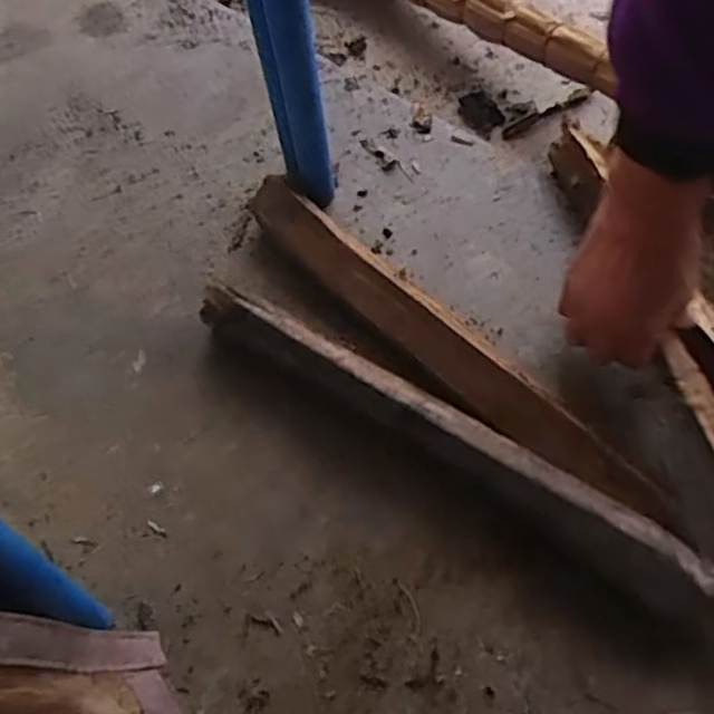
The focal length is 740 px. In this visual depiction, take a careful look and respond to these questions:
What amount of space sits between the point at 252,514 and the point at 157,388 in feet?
0.381

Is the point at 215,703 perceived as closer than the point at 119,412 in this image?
Yes

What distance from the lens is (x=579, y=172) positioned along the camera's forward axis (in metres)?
0.604

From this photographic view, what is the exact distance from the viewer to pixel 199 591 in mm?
489

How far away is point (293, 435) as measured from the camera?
532mm

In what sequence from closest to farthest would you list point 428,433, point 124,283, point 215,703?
1. point 215,703
2. point 428,433
3. point 124,283

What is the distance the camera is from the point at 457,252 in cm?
60.2

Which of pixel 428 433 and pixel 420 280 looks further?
pixel 420 280

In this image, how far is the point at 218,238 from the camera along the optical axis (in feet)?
1.955

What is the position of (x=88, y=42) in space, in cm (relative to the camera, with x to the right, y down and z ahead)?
(-24.2, -28.3, 67.2)

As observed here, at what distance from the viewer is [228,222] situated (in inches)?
23.73

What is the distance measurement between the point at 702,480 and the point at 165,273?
0.427 meters

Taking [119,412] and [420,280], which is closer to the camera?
[119,412]

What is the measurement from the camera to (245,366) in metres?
0.547

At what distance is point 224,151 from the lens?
63.4 centimetres

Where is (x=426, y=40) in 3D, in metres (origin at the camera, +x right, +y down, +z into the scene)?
(0.067, -0.303, 0.712)

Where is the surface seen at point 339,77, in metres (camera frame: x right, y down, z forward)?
(-0.016, -0.252, 0.671)

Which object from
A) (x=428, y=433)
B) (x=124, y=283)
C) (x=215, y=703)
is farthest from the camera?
(x=124, y=283)

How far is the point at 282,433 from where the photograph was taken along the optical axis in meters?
0.532

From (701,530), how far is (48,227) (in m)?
0.535

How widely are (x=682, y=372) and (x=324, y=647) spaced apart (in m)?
0.299

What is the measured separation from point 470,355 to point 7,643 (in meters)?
0.340

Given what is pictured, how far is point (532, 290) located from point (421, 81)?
236 mm
